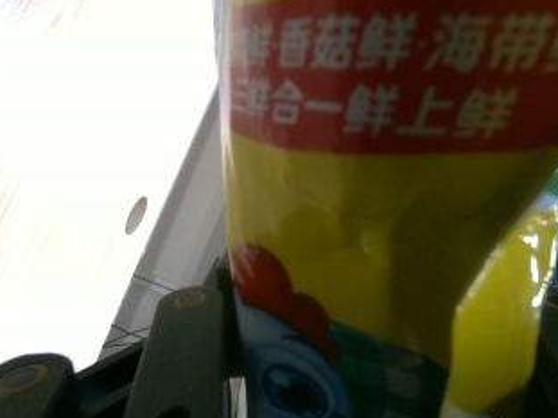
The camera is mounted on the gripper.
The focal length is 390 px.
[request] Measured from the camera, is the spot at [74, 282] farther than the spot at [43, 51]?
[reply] yes
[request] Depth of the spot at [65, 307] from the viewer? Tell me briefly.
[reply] Depth: 38.3 cm.
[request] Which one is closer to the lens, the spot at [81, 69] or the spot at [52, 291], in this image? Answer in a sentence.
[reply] The spot at [81, 69] is closer.
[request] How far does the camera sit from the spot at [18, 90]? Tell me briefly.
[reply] About 22.5 cm from the camera.
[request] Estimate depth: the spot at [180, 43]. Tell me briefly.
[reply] About 41.0 cm from the camera.
